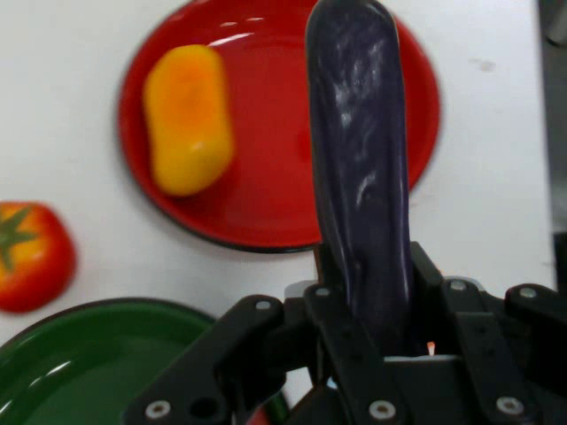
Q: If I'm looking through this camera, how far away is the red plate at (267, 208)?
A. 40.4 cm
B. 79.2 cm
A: A
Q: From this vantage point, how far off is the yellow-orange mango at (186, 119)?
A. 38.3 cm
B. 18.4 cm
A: A
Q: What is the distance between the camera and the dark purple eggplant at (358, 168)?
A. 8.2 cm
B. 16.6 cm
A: B
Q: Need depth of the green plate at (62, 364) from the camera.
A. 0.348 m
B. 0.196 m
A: A
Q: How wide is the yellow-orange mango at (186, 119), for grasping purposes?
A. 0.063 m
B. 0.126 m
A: A
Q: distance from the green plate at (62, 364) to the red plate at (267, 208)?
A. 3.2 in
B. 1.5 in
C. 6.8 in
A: C
